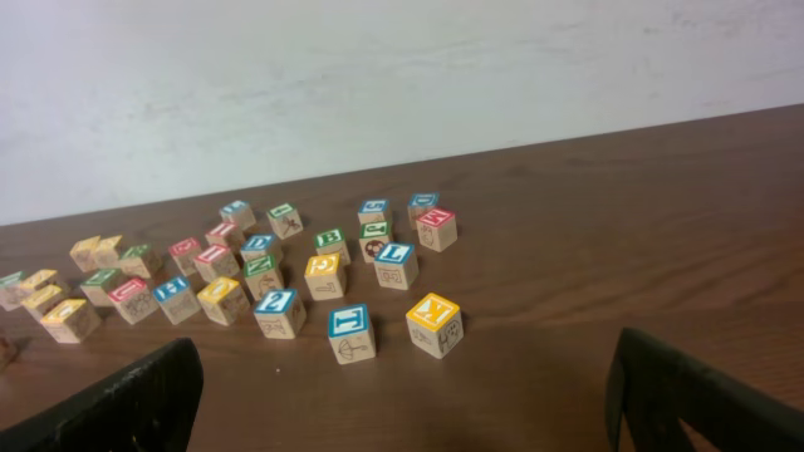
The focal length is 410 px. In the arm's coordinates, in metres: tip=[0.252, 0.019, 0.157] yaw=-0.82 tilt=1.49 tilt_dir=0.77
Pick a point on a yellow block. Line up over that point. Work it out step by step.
Yellow block: at (434, 309)
Spot straight below the gripper: below the image
Offset right in the image ~ 0.000 m
Offset up in the image ~ 0.167 m
Image right, in the arm's axes = (cos(yaw), sin(yaw)) = (cos(-0.82), sin(-0.82)) = (0.682, -0.731)
Image up, in the arm's axes = (-sin(yaw), cos(yaw)) = (0.731, 0.682)
Move = offset right * image right + offset up * image up = 0.000 * (0.682, -0.731) + 0.167 * (0.731, 0.682) = (0.122, 0.114) m
Target = tip + move = (0.252, 0.019) + (0.122, 0.114) = (0.374, 0.133) m
Length of the move = sqrt(0.122**2 + 0.114**2) = 0.167 m
Already lined up (within 0.02 m)? 0.167 >= 0.02, so no
